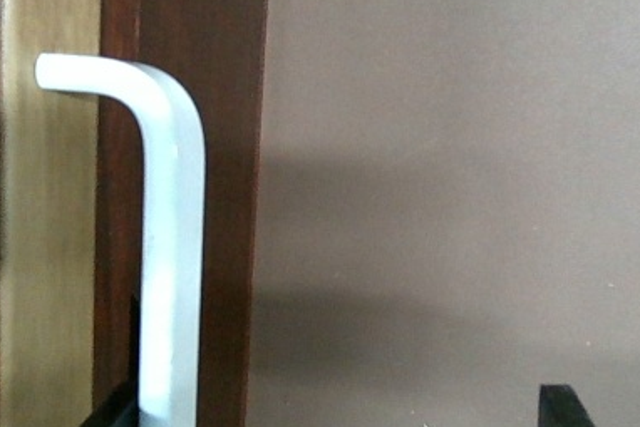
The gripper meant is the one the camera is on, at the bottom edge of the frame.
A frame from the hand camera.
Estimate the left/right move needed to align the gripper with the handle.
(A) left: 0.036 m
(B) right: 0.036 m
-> (A)
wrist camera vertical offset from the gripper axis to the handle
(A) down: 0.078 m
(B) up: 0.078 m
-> (B)
